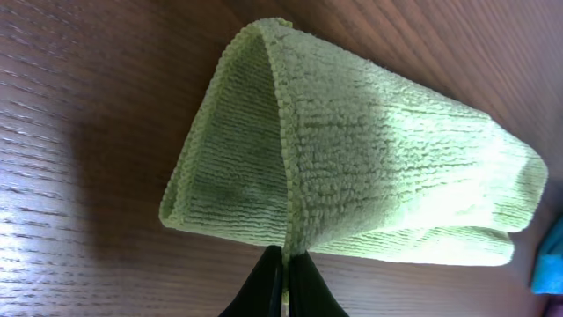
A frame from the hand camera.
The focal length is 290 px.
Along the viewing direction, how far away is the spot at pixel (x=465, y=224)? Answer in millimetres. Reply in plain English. Relative to the camera, the spot at pixel (x=465, y=224) sits at a depth of 205 millimetres.
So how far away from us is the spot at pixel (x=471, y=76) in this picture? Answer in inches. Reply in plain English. In this image, the depth of the spot at pixel (x=471, y=76) is roughly 8.4 inches.
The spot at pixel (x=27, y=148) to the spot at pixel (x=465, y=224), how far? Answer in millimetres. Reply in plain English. The Euclidean distance from the spot at pixel (x=27, y=148) to the spot at pixel (x=465, y=224) measures 247 millimetres.
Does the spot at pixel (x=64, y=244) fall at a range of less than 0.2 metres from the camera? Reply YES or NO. YES.
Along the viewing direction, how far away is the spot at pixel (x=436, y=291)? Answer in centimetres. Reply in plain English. The camera is separated from the spot at pixel (x=436, y=291) by 26.0 centimetres.
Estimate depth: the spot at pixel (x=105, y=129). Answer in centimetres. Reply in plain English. The distance from the camera to the spot at pixel (x=105, y=129) is 9.8 centimetres.
